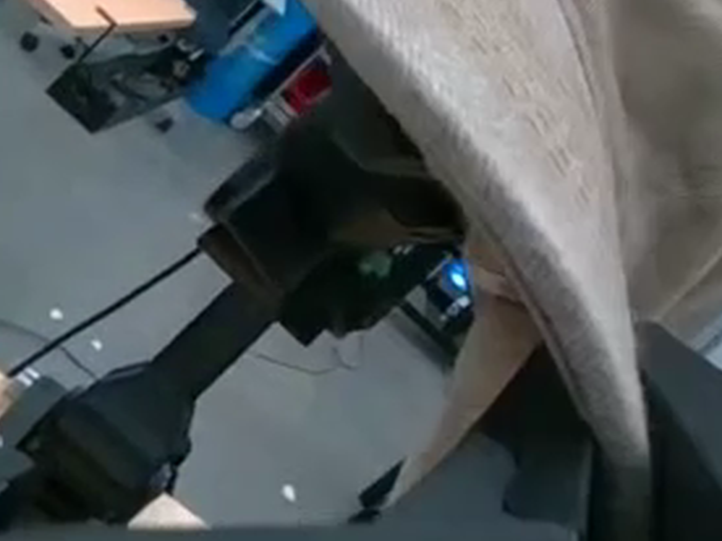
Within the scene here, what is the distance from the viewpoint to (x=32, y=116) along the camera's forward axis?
334.7 cm

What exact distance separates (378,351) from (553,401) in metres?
3.999

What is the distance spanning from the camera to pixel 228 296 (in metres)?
0.587

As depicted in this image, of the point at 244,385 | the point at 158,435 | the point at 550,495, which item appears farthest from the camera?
the point at 244,385

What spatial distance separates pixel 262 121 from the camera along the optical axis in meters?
4.896

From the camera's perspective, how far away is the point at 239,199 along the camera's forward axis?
1.052ft

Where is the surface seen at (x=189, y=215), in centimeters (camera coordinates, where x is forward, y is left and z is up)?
(368.3, 68.1, 23.1)

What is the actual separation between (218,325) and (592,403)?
52.4 cm

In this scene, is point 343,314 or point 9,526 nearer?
point 343,314

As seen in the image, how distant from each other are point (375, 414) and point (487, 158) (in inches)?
139.51

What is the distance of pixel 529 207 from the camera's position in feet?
0.272

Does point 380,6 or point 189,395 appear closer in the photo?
point 380,6

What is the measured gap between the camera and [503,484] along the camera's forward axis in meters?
0.065

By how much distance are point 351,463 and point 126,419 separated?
2624mm

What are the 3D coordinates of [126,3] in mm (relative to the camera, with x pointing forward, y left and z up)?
(2148, 551, 645)

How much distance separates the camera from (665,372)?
8.4 centimetres

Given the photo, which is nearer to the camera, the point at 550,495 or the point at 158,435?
the point at 550,495

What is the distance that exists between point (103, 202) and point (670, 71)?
326.1cm

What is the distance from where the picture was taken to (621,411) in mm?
77

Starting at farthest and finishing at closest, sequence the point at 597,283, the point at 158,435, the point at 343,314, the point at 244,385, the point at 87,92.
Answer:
the point at 244,385 > the point at 87,92 > the point at 158,435 > the point at 343,314 > the point at 597,283

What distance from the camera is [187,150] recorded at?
4187 mm

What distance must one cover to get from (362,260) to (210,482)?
2.338 metres

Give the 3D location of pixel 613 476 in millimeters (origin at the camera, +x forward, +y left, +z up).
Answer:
(77, -23, -19)
